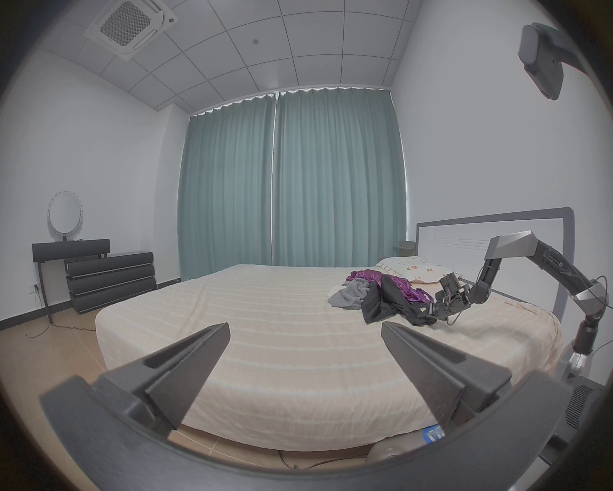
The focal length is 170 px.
Who's farther from the camera here, the spot at pixel (196,267) or the spot at pixel (343,192)? The spot at pixel (196,267).
Along the viewing direction, how far away is the spot at pixel (206,191)? 2.12 m.
Need to know if the spot at pixel (363,283) is further from the camera than the spot at pixel (165,197). Nope.
How far off is the spot at pixel (173,169) from whoever took this picture? 2.03 m.
Distance, the spot at pixel (343,192) to the spot at pixel (196,267)? 2.35 m.
